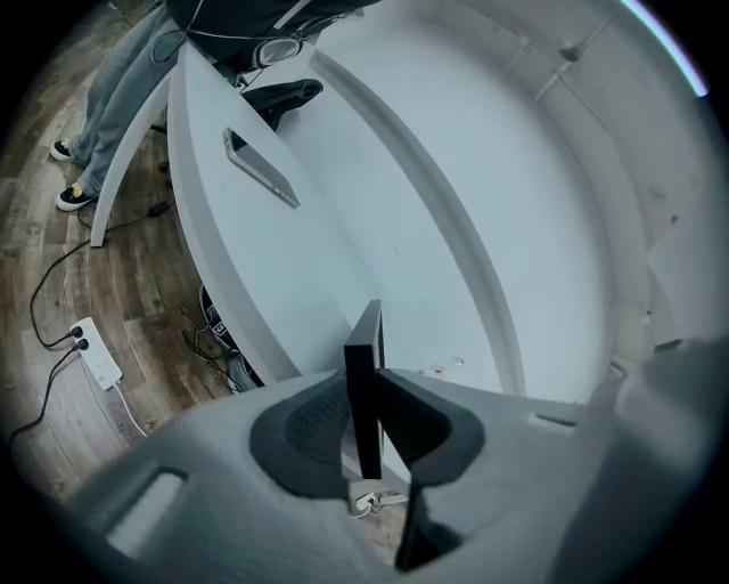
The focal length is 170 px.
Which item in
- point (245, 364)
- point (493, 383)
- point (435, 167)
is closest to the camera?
point (245, 364)

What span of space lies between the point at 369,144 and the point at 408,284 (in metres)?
1.069

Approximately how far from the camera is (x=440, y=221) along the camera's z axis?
1066mm

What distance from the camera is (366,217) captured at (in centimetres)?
110.1

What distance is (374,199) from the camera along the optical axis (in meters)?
1.082

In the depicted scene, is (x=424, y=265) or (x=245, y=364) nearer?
(x=245, y=364)

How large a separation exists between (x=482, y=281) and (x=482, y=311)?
0.755 feet

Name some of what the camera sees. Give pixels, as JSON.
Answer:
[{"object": "power strip", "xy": [100, 359]}]

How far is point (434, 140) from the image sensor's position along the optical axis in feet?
2.821

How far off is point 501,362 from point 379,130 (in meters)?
2.088

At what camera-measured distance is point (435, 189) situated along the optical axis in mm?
1030

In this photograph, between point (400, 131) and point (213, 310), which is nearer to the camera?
point (213, 310)

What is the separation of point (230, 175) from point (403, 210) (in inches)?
43.73

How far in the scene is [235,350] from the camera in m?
0.618

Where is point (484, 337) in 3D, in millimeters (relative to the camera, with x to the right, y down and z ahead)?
(925, 365, 1135)

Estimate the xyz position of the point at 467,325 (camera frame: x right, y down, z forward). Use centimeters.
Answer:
(75.9, 26.5, 113.5)

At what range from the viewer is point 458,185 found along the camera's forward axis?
0.887m

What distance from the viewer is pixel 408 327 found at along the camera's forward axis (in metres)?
1.172
